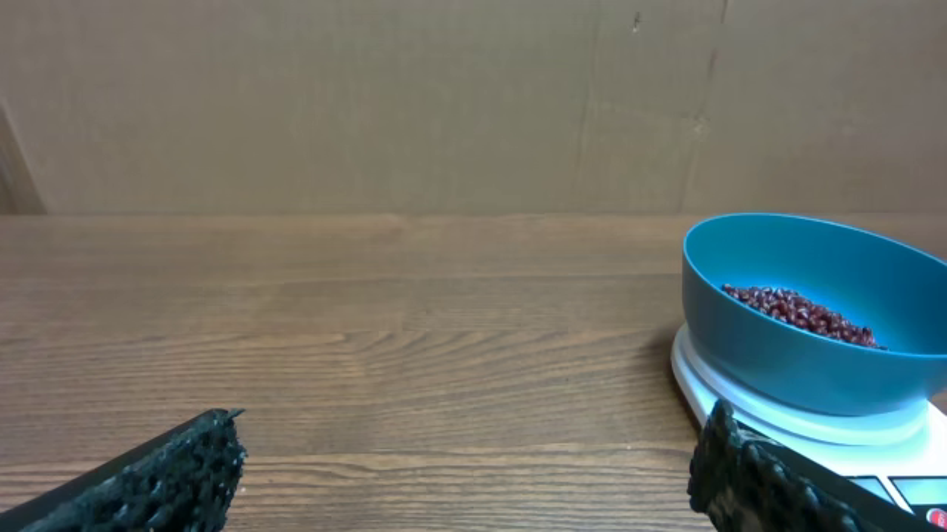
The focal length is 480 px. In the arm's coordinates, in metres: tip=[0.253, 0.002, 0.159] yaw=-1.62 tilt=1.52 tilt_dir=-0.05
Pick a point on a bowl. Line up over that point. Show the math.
Bowl: pixel (801, 362)
Where the gripper would land: below the picture
Error right in the picture ≈ 0.176 m
Error up in the picture ≈ 0.131 m
Picture right, in the arm's axes = (cos(yaw), sin(yaw)) = (cos(-1.62), sin(-1.62)) = (-0.049, -0.999)
Picture up, in the arm's axes = (-sin(yaw), cos(yaw)) = (0.999, -0.049)
Move = error right × picture right + error up × picture up = 0.176 × (-0.049, -0.999) + 0.131 × (0.999, -0.049) = (0.122, -0.182) m
Goal = tip + move = (0.253, 0.002) + (0.122, -0.182) = (0.375, -0.180) m
Distance to move = √(0.122² + (-0.182)²) = 0.219 m
Lined up before moving (within 0.02 m)? 0.219 ≥ 0.02, so no
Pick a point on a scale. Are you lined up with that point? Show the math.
Scale: pixel (807, 429)
Where the gripper would land: below the picture
Error right in the picture ≈ 0.197 m
Error up in the picture ≈ 0.130 m
Picture right, in the arm's axes = (cos(yaw), sin(yaw)) = (cos(-1.62), sin(-1.62)) = (-0.049, -0.999)
Picture up, in the arm's axes = (-sin(yaw), cos(yaw)) = (0.999, -0.049)
Move = error right × picture right + error up × picture up = 0.197 × (-0.049, -0.999) + 0.130 × (0.999, -0.049) = (0.120, -0.203) m
Goal = tip + move = (0.253, 0.002) + (0.120, -0.203) = (0.373, -0.201) m
Distance to move = √(0.120² + (-0.203)²) = 0.236 m
Lined up (within 0.02 m)? 0.236 ≥ 0.02, so no
